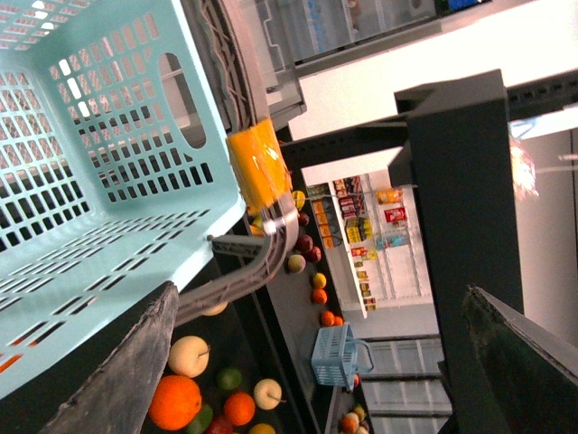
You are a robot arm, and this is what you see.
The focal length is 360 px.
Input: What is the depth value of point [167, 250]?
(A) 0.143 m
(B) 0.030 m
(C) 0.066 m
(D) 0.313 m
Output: (D) 0.313 m
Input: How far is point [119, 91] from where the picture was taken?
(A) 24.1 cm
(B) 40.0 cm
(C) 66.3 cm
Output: (B) 40.0 cm
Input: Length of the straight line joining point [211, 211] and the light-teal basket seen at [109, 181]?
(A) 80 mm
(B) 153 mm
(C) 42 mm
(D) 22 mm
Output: (B) 153 mm
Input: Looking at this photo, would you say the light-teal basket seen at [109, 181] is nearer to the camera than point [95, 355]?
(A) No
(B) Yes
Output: (A) No
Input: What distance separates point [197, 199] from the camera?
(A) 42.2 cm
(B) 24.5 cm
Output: (A) 42.2 cm
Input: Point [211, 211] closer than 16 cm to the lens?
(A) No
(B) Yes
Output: (A) No
